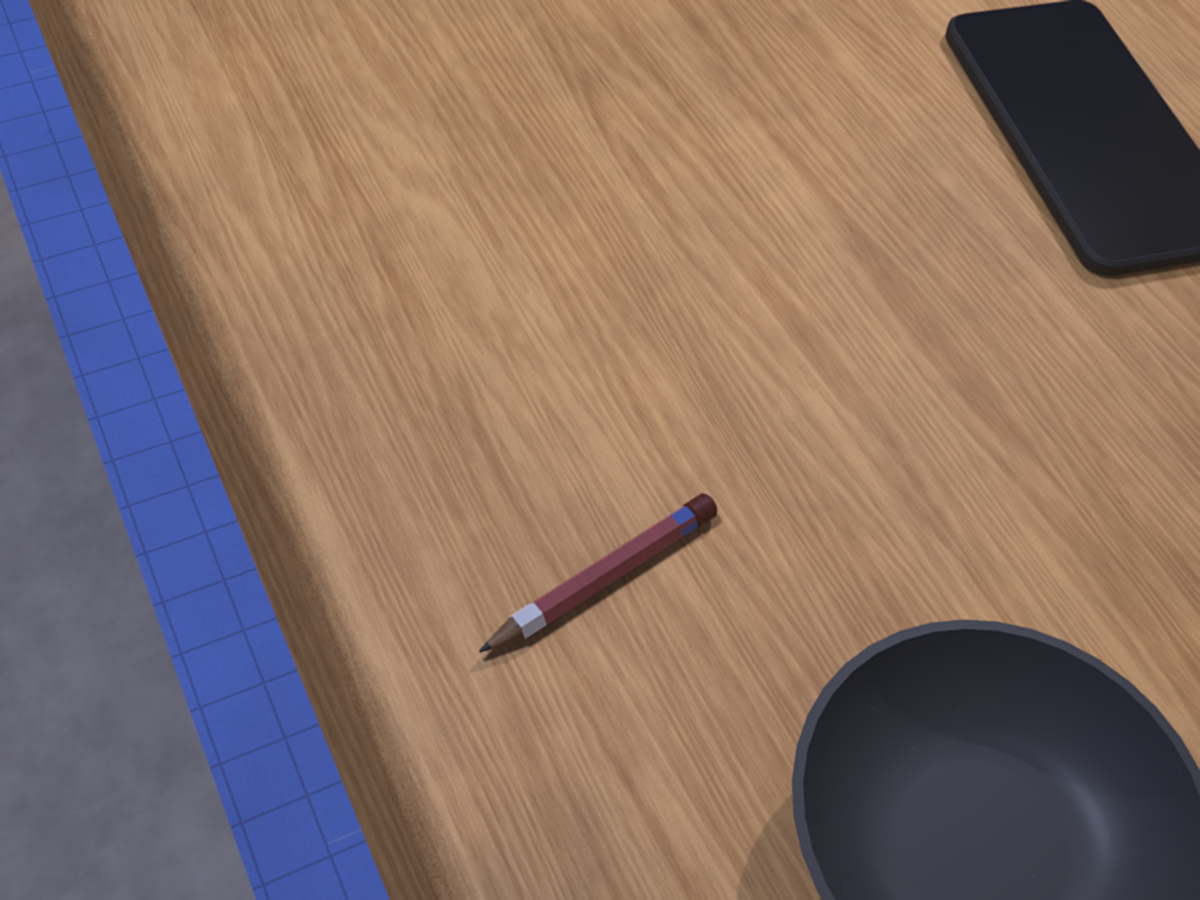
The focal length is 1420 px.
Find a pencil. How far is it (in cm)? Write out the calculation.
Pixel: (604, 571)
Opposite edges: (479, 651), (714, 501)
Size in pixels = √((714 − 479)² + (651 − 501)²) = 279 px
Real size ≈ 8.8 cm
Distance from the camera = focal length × real size ÷ size in pixels = 1420 × 8.8 ÷ 279 = 44.8 cm
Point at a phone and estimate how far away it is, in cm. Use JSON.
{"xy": [1087, 132], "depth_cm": 55.6}
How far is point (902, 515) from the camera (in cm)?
45.6
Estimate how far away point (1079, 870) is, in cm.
38.7
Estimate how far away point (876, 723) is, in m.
0.401
